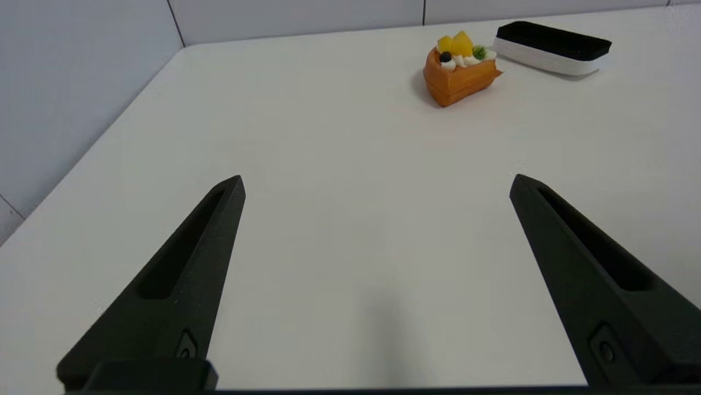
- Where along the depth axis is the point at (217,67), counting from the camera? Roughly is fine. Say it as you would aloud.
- Fifty-one centimetres.
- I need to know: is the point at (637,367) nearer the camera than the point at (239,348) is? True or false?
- True.
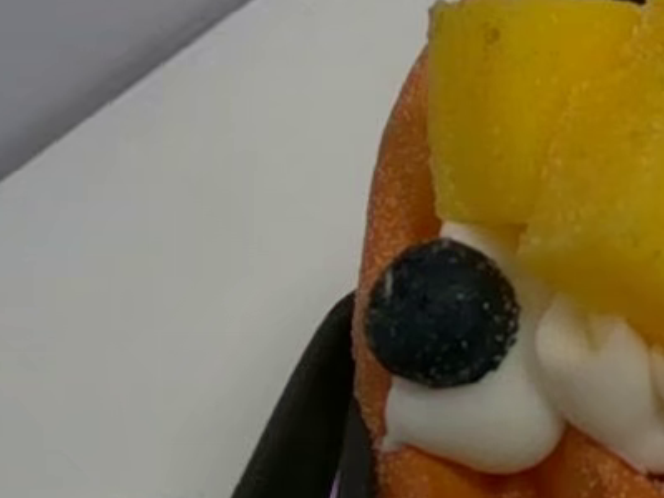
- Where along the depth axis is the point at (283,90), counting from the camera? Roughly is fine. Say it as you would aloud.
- Thirty-one centimetres.
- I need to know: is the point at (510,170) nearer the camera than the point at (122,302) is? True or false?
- True.
